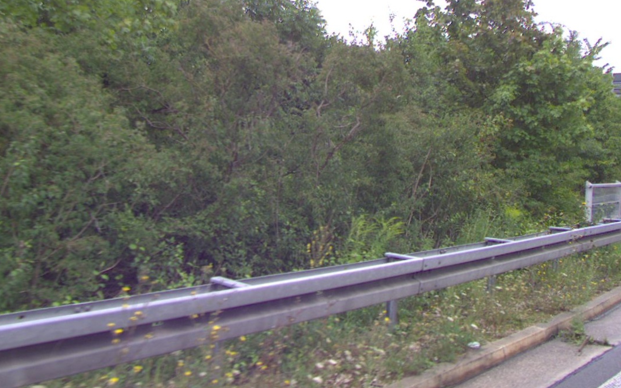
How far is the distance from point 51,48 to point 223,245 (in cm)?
323

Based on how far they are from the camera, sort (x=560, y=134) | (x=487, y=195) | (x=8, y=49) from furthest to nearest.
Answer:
(x=560, y=134), (x=487, y=195), (x=8, y=49)

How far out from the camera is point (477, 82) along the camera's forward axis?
15.3 meters

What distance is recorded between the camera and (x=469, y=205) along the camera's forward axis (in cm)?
1186

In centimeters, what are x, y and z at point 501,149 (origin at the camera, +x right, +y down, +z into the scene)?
(461, -106, 1466)

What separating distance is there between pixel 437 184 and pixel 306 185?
2990 mm

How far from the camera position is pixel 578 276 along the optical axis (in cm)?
812

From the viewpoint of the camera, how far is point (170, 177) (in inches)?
255

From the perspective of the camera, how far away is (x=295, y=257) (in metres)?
7.55

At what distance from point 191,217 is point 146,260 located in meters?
0.87

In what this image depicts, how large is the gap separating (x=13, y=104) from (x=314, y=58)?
11.8ft

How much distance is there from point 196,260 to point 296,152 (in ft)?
7.16

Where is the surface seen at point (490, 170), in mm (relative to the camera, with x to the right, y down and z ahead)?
(3736, -495, 12617)

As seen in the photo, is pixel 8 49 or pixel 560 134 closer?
pixel 8 49

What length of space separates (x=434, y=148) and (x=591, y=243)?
9.05ft

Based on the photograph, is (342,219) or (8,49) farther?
(342,219)

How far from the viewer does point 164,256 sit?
637cm

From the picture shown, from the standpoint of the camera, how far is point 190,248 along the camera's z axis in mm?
6705

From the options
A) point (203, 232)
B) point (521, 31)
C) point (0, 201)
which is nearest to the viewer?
point (0, 201)

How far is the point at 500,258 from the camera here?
6127 mm

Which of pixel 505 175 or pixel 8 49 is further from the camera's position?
pixel 505 175

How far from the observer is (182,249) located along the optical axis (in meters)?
5.92

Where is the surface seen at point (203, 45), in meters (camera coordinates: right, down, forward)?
(-1.41, -1.89, 7.51)
